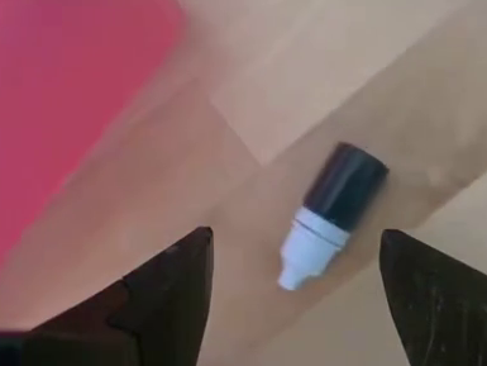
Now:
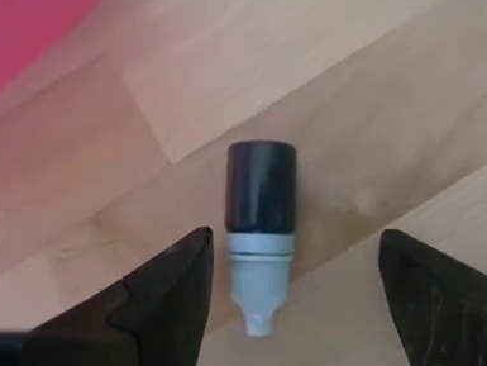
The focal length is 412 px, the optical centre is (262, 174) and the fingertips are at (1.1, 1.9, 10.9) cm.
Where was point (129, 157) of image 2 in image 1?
[225, 165]
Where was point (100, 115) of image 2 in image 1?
[195, 134]
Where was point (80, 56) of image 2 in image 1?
[170, 86]
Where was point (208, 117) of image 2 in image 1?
[287, 122]
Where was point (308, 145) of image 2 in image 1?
[377, 134]
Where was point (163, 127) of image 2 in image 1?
[251, 135]
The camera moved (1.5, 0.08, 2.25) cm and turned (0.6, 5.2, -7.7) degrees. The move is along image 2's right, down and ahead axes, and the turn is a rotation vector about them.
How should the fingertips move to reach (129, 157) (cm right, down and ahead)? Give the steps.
Same point in image 1: (225, 165)
Lens distortion: small
Corrected for the turn = (225, 165) rotated by (-0.6, -5.2, 7.7) degrees = (188, 162)
Disparity in x = 188 - 129 = 59 px
Pixels from centre = 188 - 262 = -74 px
Depth = (focal length * move right - pixels from centre * move ahead) / disparity = (412 * 1.5 - (-74) * 2.25) / 59 = (618 - (-166.5)) / 59 = 784.5 / 59 = 13.3 cm
Right of the camera = (x - centre x) * depth / focal length = (129 - 262) * 13.3 / 412 = -4.3 cm
Down from the camera = (y - centre y) * depth / focal length = (157 - 174) * 13.3 / 412 = -0.5 cm
From the fingertips = (right, down, depth) - fingertips = (-4.3, -0.5, 13.3) - (1.1, 1.9, 10.9) = (-5.4, -2.4, 2.4) cm
Is that point where the fingertips would close? no
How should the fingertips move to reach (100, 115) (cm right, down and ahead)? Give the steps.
Same point in image 1: (195, 134)
Lens distortion: small
Corrected for the turn = (195, 134) rotated by (-0.6, -5.2, 7.7) degrees = (162, 126)
Disparity in x = 162 - 100 = 62 px
Pixels from centre = 162 - 262 = -100 px
Depth = (focal length * move right - pixels from centre * move ahead) / disparity = (412 * 1.5 - (-100) * 2.25) / 62 = (618 - (-225)) / 62 = 843 / 62 = 13.6 cm
Right of the camera = (x - centre x) * depth / focal length = (100 - 262) * 13.6 / 412 = -5.3 cm
Down from the camera = (y - centre y) * depth / focal length = (115 - 174) * 13.6 / 412 = -1.9 cm
From the fingertips = (right, down, depth) - fingertips = (-5.3, -1.9, 13.6) - (1.1, 1.9, 10.9) = (-6.4, -3.8, 2.7) cm
Is that point where the fingertips would close? no
